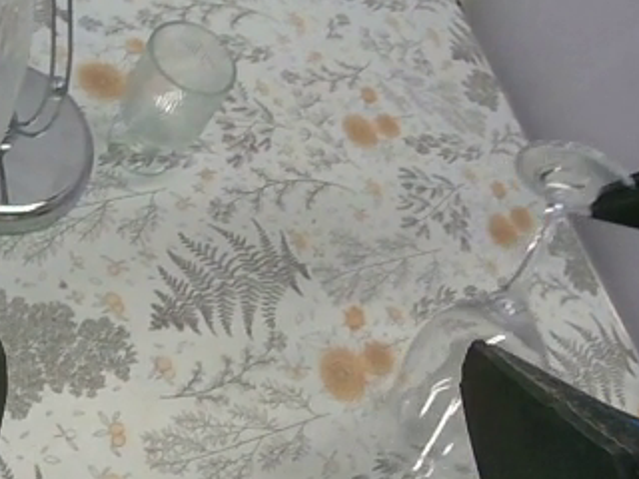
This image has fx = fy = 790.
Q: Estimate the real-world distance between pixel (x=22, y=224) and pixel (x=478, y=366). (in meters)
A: 0.459
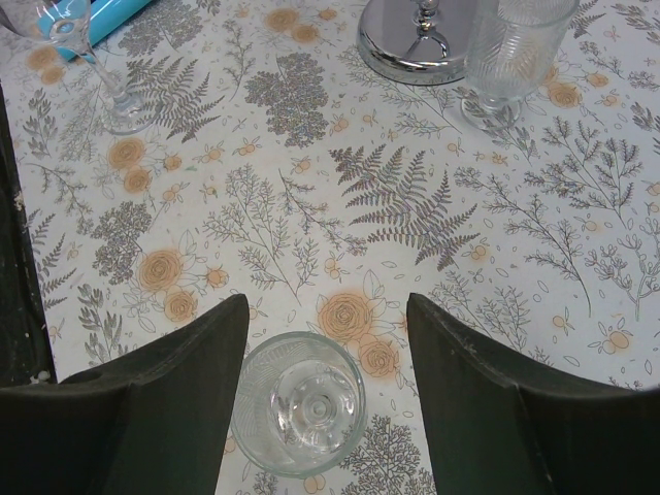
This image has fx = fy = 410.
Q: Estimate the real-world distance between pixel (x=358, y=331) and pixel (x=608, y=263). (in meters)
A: 0.206
